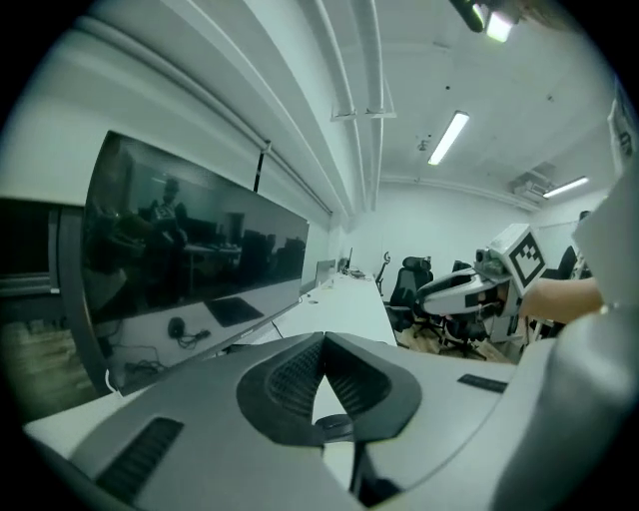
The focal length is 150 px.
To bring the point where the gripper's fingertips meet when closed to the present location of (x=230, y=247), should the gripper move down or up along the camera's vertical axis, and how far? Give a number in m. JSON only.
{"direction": "up", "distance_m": 0.074}

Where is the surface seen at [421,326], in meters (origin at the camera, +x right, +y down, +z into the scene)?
(1.566, 1.096, 1.991)

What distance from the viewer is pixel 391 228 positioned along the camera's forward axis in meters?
3.077

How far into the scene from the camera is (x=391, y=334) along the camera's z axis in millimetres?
641

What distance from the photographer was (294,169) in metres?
1.231

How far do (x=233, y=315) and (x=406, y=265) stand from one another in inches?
77.41

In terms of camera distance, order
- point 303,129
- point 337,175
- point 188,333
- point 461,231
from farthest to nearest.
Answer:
point 461,231 → point 337,175 → point 303,129 → point 188,333

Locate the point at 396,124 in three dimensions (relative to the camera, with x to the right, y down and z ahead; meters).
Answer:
(1.240, -2.198, 1.861)

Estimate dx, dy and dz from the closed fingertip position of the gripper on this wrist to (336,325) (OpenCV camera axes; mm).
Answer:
(66, 283, 587)

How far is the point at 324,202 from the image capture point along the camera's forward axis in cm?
207.8

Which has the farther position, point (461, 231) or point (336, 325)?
point (461, 231)

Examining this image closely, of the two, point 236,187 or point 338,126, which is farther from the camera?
point 338,126

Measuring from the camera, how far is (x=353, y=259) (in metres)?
3.287

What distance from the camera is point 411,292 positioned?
1596 mm

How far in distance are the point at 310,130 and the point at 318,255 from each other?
1.510m

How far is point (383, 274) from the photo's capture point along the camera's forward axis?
10.119 feet

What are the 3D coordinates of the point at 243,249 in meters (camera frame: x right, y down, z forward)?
(-0.180, -0.018, 0.323)

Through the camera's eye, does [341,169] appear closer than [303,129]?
No

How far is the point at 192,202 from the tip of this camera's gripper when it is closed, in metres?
0.276

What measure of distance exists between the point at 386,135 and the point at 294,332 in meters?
3.220

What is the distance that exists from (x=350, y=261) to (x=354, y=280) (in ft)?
4.374

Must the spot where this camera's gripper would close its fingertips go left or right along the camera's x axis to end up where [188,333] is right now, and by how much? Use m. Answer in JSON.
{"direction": "left", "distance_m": 0.249}

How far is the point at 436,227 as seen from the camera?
2794 millimetres

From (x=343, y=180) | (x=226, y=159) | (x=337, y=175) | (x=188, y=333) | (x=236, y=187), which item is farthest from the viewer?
(x=343, y=180)

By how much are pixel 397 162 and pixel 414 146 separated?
1.991 feet

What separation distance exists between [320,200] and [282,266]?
168.7 cm

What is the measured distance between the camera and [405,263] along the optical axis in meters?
1.801
